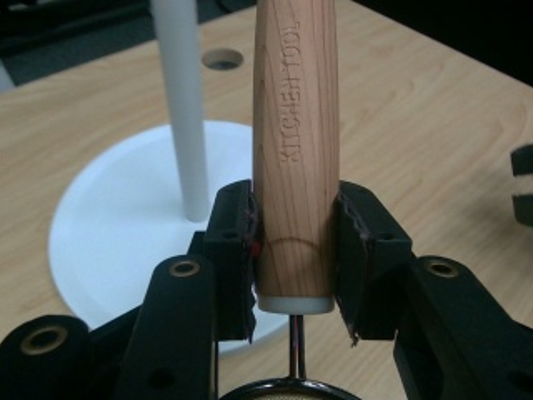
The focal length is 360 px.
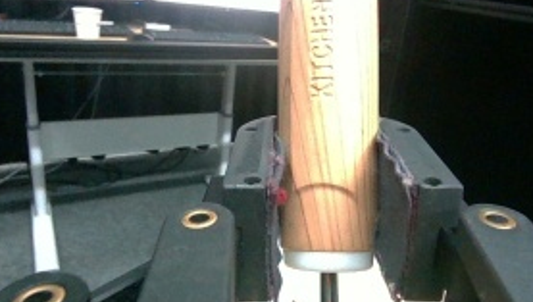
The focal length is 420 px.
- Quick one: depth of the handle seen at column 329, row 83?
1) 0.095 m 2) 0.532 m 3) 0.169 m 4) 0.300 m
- 1) 0.095 m
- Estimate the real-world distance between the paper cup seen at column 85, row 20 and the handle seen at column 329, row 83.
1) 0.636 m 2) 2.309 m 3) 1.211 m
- 3) 1.211 m
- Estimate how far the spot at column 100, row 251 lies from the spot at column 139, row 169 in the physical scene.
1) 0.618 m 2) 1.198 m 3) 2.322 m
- 1) 0.618 m
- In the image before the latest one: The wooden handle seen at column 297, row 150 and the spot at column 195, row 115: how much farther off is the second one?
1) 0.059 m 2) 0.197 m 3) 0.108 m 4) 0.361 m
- 3) 0.108 m
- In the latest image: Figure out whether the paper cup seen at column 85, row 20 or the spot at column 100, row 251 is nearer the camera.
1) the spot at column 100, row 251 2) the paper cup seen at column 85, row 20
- 2) the paper cup seen at column 85, row 20
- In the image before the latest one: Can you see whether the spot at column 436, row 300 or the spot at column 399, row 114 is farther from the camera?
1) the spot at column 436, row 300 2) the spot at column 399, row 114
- 2) the spot at column 399, row 114
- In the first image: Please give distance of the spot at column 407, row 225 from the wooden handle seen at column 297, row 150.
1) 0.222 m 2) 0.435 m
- 1) 0.222 m
